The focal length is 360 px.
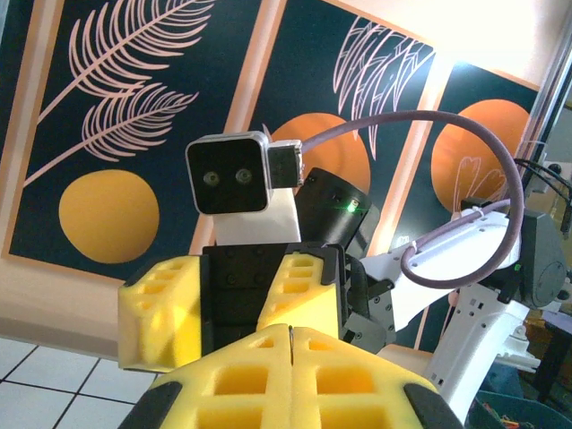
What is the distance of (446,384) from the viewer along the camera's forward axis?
43.0 cm

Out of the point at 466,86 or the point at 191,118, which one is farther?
the point at 466,86

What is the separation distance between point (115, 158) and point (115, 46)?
7.64 inches

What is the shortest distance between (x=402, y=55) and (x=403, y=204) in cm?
29.6

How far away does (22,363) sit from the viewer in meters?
0.54

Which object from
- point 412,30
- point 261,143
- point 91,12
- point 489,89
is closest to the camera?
point 261,143

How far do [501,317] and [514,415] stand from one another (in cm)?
57.7

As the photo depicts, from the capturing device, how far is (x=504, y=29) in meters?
0.71

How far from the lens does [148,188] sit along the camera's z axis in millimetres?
657

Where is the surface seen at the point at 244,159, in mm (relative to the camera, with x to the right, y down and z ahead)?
(-22, -29, 190)

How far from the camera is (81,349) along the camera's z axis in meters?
0.67

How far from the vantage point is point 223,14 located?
626 mm

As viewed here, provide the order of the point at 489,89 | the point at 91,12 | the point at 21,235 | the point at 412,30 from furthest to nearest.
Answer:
the point at 489,89 → the point at 412,30 → the point at 21,235 → the point at 91,12

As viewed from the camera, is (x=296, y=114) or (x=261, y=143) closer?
(x=261, y=143)

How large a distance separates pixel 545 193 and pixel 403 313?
2.062ft

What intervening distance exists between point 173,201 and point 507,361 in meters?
1.21

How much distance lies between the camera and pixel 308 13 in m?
0.65

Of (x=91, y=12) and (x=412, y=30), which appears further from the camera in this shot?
(x=412, y=30)

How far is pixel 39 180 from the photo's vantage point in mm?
626

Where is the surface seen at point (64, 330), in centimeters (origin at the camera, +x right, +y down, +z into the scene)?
(-42.5, 22.1, 66.9)

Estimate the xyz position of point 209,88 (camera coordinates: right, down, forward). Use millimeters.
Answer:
(-140, -230, 643)

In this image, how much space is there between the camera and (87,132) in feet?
2.05

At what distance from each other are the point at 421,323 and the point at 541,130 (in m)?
0.48
